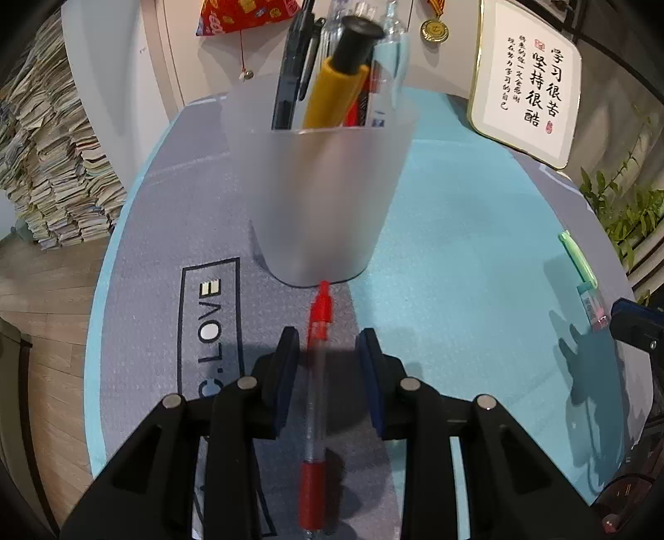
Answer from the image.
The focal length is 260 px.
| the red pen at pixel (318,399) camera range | 11 cm. |
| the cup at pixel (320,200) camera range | 8 cm. |
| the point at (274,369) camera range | 9 cm. |
